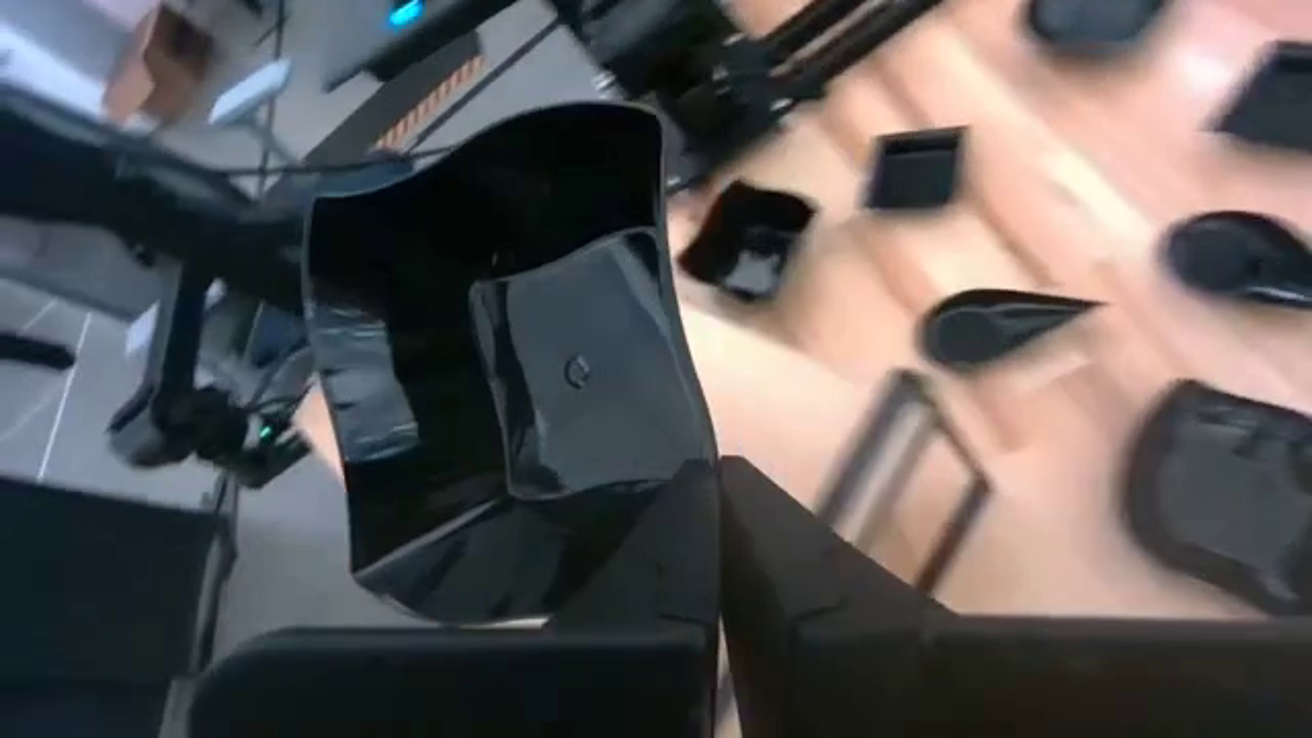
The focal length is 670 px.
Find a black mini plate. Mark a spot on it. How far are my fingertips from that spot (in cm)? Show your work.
Where the fingertips would meet: pixel (716, 488), depth ≈ 10.9 cm
Black mini plate: pixel (917, 154), depth ≈ 45.7 cm
Forward = object depth - fingertip depth = 45.7 - 10.9 = 34.8 cm
Right of the fingertips ≈ 17.3 cm
Down from the fingertips ≈ -17.1 cm
Total distance = sqrt(forward^2 + right^2 + down^2) = sqrt(34.8^2 + 17.3^2 + (-17.1)^2) = 42.5 cm
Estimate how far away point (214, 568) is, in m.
2.197
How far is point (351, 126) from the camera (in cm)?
301.7
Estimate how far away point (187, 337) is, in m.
0.708
